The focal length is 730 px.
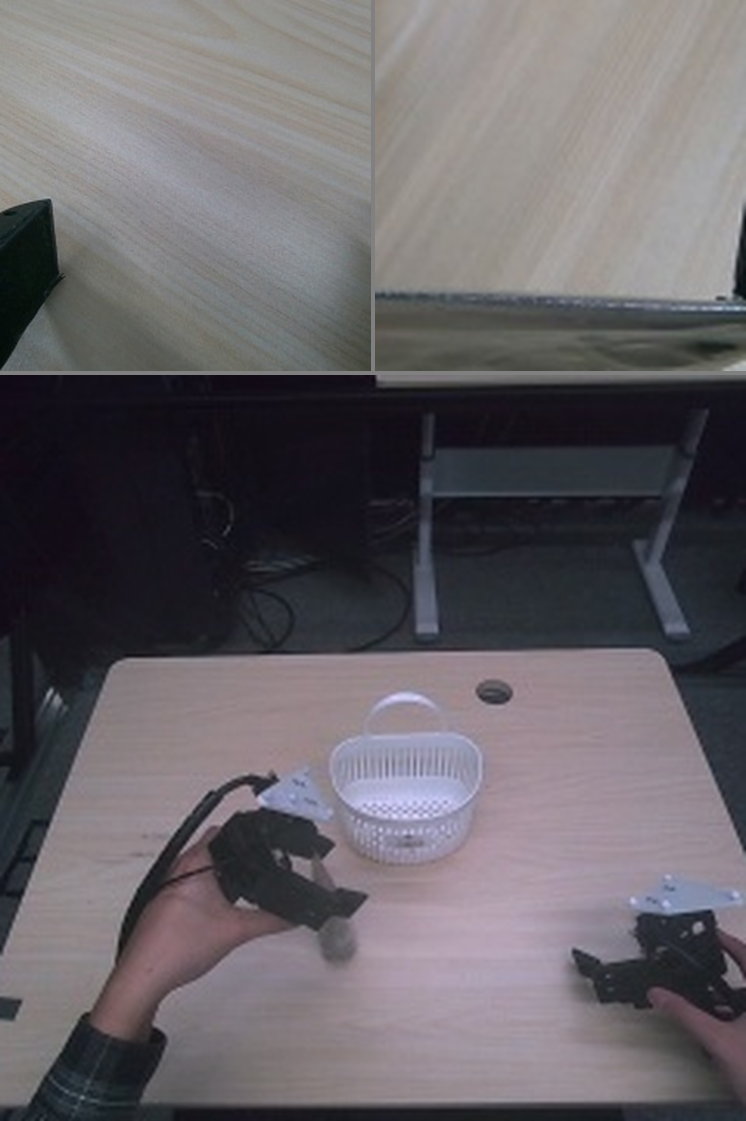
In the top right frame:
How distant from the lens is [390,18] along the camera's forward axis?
0.257 meters

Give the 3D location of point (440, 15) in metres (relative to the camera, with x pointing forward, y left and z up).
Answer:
(0.262, 0.044, 0.062)

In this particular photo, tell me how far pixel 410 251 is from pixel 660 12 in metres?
0.131

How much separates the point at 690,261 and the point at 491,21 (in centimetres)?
10.9

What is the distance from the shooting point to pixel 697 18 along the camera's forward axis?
283 millimetres

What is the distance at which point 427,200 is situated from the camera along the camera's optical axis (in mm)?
238

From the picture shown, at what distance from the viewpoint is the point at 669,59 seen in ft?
0.901

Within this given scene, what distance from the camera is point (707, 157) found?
0.865ft

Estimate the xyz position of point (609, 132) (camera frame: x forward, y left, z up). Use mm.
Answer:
(259, -16, 18)

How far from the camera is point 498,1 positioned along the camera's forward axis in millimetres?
269

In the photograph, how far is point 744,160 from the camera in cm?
26.6

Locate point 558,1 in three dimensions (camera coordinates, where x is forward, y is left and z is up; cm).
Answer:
(27.4, 0.1, 6.9)

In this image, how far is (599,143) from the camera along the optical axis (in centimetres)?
25.7

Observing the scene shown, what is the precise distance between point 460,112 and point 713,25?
0.104 m

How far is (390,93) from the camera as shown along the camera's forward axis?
0.248m
